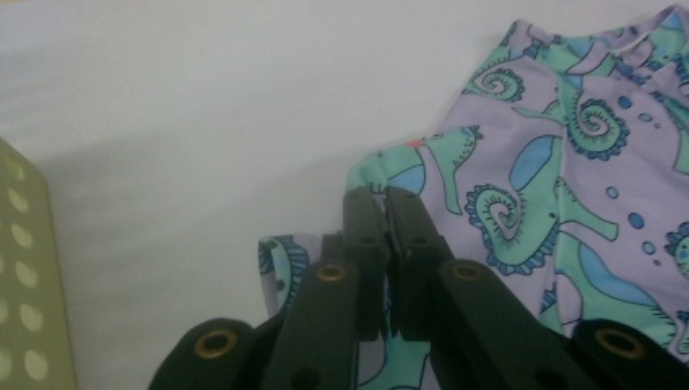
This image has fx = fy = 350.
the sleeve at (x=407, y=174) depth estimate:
15.7 centimeters
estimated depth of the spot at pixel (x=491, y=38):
22.8 centimeters
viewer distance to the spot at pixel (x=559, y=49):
20.5 centimeters
